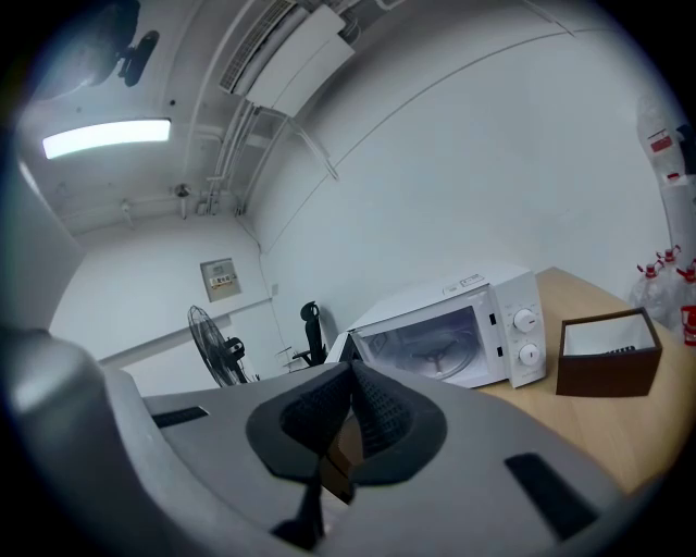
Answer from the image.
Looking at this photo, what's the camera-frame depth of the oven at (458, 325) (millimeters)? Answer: That's 563 millimeters.
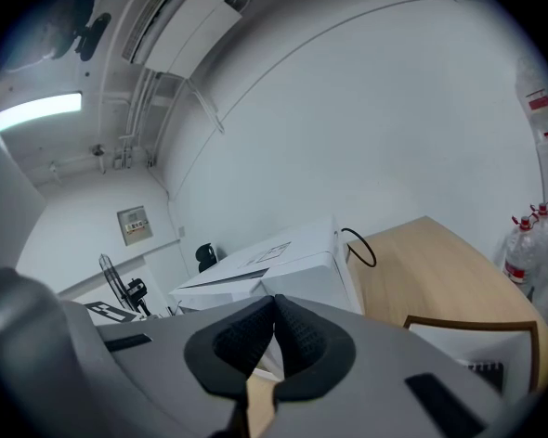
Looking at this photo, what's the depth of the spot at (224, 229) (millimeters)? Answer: That's 1618 millimeters.
